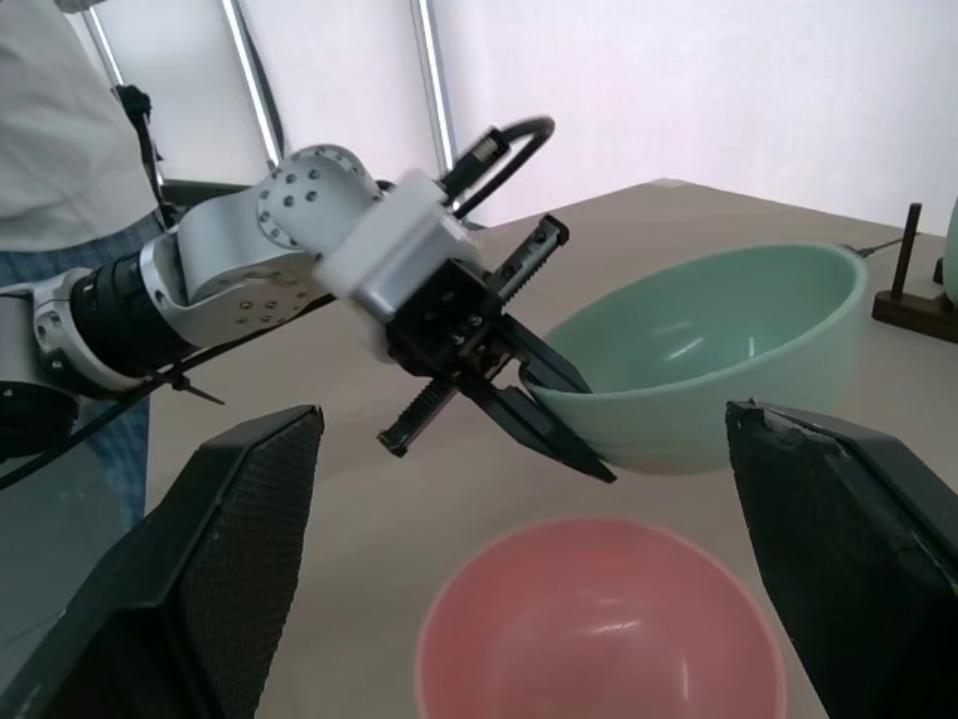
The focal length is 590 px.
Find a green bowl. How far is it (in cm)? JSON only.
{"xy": [797, 345], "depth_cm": 19.0}
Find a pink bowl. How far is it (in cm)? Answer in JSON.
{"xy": [577, 617], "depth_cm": 28.7}
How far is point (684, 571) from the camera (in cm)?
26.9
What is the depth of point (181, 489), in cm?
6.9
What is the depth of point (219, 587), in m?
0.064
